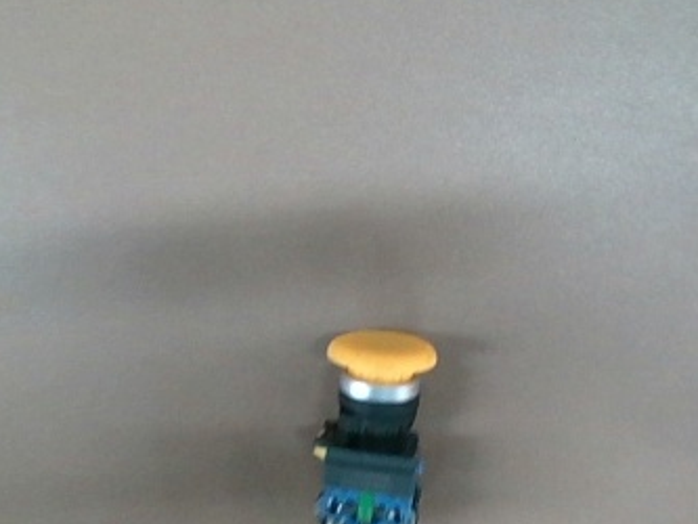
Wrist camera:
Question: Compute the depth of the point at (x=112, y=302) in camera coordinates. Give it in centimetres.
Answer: 32.3 centimetres.

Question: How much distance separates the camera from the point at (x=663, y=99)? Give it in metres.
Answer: 0.284 metres.

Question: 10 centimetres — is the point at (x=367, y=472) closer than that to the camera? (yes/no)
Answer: No.

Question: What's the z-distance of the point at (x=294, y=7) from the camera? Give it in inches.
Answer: 11.8 inches.

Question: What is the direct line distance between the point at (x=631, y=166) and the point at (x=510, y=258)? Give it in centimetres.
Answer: 5.3 centimetres.

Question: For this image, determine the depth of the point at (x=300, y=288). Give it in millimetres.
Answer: 311 millimetres.

